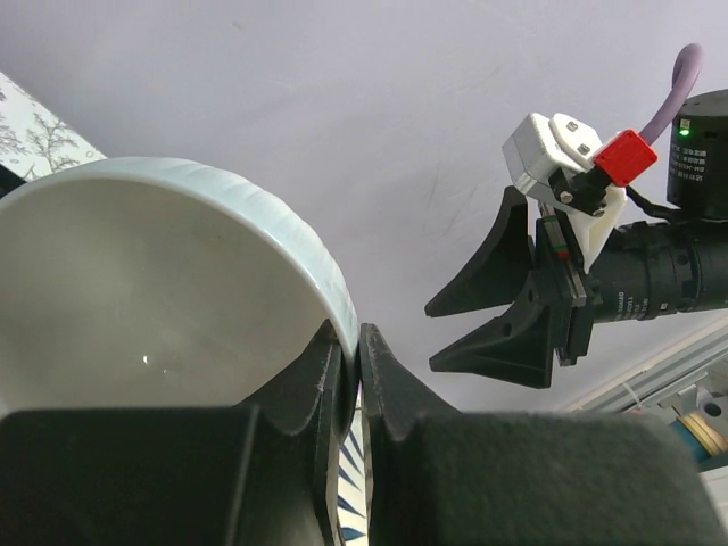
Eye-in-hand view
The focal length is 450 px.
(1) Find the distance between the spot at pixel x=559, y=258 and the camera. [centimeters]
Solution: Approximately 23.8 centimeters
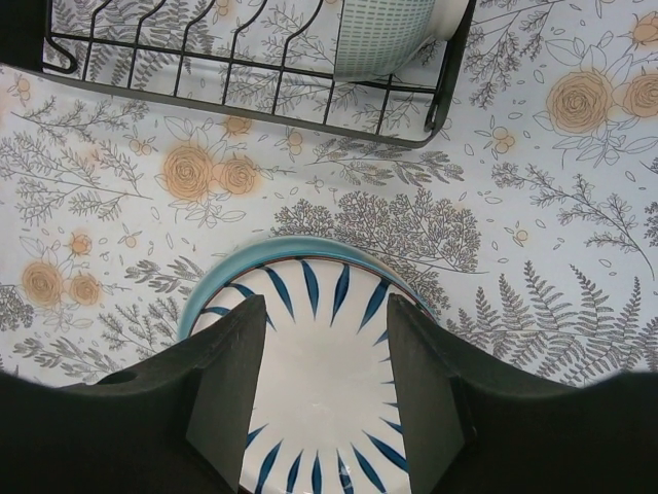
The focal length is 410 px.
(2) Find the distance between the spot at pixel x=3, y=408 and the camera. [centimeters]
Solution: Approximately 3.5 centimeters
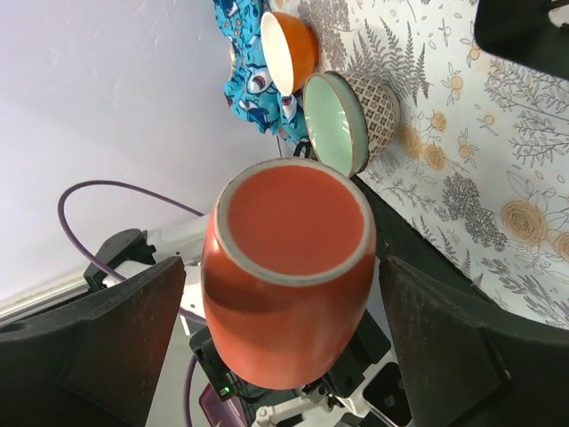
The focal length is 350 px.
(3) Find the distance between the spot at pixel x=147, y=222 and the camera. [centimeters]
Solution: Approximately 91.3 centimeters
